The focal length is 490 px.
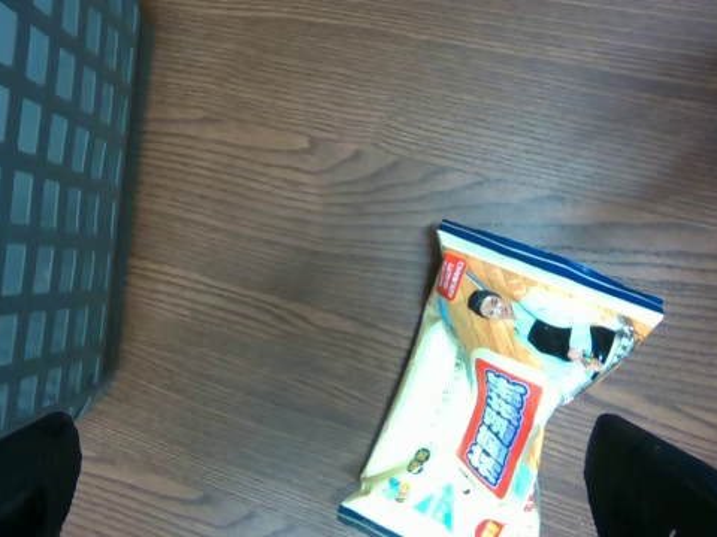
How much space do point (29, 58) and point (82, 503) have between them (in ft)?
1.092

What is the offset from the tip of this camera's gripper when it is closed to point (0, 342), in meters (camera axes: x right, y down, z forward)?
(-0.170, 0.003, 0.132)

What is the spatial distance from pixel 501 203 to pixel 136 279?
0.930 feet

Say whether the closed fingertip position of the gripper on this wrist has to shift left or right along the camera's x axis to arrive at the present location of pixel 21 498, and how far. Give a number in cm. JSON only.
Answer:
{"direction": "left", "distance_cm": 4.4}

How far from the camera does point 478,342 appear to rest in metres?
0.318

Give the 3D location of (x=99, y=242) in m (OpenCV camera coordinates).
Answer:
(-0.173, -0.018, 0.312)

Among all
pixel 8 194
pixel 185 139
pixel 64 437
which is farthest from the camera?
pixel 185 139

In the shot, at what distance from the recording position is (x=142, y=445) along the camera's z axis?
1.215ft

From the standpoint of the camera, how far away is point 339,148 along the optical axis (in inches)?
14.34

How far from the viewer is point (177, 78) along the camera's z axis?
37.6 centimetres

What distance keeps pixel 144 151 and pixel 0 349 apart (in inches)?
7.90

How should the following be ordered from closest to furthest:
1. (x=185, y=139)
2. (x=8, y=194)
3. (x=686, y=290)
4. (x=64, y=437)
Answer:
(x=64, y=437) < (x=8, y=194) < (x=686, y=290) < (x=185, y=139)

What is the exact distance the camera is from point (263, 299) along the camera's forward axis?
36.5 centimetres

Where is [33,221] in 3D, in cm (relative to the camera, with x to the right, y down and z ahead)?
(-17.2, -2.5, 24.3)

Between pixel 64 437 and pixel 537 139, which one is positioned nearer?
pixel 64 437

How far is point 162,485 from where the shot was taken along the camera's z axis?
1.209 ft

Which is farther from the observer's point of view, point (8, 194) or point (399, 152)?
point (399, 152)

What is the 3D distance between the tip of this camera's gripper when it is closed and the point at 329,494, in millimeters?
295

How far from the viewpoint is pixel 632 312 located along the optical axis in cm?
29.0

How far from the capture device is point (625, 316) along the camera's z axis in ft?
0.952

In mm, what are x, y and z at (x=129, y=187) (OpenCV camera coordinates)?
(-177, -63, 361)

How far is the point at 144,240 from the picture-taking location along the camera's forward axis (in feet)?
1.228

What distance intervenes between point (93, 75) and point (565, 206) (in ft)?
1.057

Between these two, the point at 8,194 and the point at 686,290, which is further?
the point at 686,290

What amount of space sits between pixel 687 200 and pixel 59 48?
1.321 feet

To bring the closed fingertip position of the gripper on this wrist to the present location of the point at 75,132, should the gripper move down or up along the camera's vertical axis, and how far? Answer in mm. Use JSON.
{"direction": "up", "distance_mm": 114}

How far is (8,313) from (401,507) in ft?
0.873
